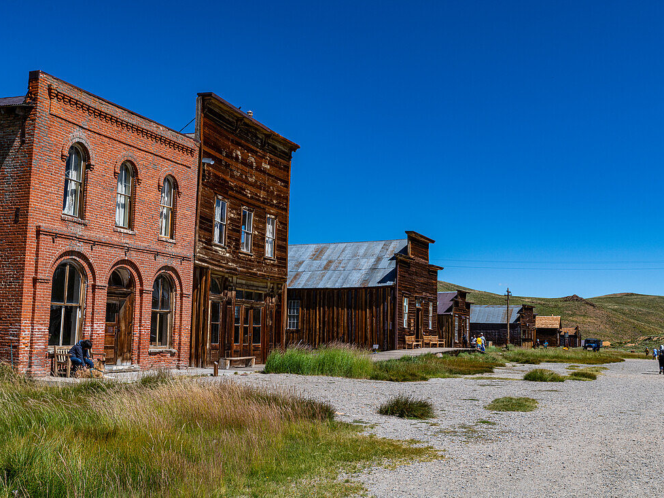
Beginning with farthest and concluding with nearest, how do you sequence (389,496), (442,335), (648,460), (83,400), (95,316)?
(442,335) > (95,316) > (83,400) > (648,460) > (389,496)

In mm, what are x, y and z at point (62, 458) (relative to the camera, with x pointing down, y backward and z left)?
(2069, -6022, 2655)

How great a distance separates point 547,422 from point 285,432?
5.47 metres

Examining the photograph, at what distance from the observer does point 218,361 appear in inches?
894

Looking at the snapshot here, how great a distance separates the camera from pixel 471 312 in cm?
6897

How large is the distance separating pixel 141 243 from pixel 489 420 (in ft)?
40.8

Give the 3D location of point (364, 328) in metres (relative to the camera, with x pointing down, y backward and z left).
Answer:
(4.65, -35.30, -1.92)

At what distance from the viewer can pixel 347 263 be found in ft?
127

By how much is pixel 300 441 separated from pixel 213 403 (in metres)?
1.72

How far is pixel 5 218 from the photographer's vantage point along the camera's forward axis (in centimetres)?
1599

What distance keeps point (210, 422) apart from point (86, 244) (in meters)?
10.0

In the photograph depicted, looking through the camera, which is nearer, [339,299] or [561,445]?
[561,445]

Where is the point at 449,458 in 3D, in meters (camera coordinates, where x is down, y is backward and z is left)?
(2.80, -8.02, -1.57)

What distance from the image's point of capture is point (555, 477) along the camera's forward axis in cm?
706

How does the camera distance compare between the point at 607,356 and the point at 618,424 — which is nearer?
the point at 618,424

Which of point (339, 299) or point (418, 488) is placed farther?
point (339, 299)

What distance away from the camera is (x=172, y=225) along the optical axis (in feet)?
68.2

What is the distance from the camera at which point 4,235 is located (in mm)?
15936

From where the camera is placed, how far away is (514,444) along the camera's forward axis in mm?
9117

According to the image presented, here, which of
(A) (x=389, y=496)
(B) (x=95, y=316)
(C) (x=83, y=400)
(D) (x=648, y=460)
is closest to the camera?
(A) (x=389, y=496)

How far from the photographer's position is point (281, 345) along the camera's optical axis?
26.9m

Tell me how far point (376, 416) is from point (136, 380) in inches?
208

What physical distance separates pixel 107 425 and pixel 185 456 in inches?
70.3
